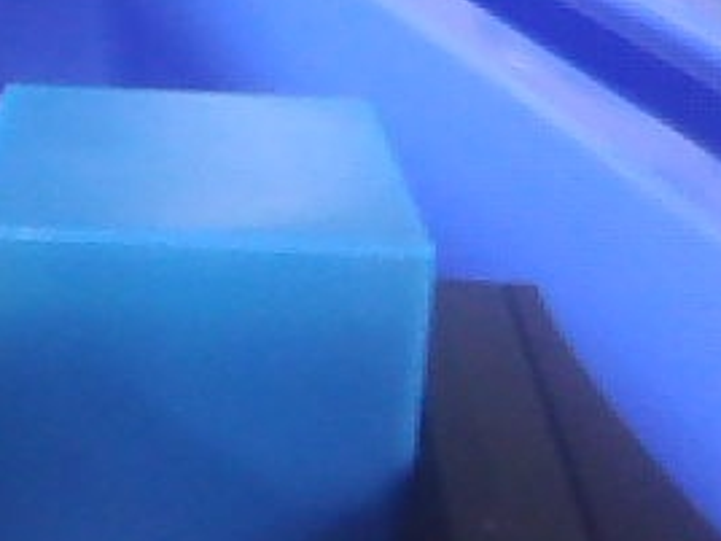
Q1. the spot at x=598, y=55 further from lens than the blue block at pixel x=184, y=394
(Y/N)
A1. Y

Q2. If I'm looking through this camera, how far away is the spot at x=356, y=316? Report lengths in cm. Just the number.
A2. 9.6

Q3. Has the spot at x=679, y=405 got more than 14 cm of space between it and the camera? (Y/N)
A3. Y

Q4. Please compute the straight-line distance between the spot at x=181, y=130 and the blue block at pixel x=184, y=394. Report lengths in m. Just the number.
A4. 0.024

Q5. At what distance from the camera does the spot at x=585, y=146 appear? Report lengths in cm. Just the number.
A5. 29.8

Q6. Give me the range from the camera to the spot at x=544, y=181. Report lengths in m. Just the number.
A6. 0.315

